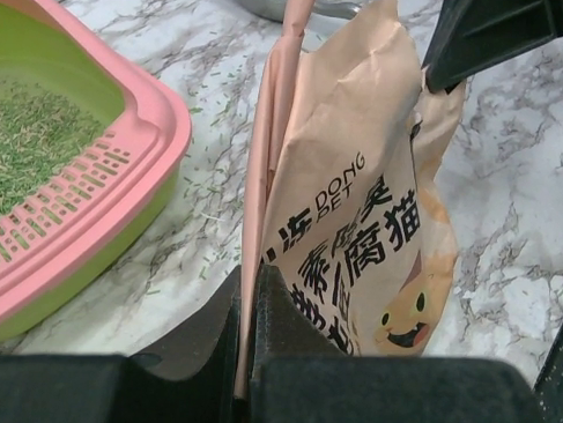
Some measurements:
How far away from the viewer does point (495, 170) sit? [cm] ~46.5 centimeters.
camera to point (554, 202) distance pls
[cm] ~44.4 centimeters.
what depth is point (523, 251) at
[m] ~0.413 meters.
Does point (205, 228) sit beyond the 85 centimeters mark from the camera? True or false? False.
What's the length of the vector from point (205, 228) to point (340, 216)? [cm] ~26.3 centimeters.
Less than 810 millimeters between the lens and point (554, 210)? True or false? True.
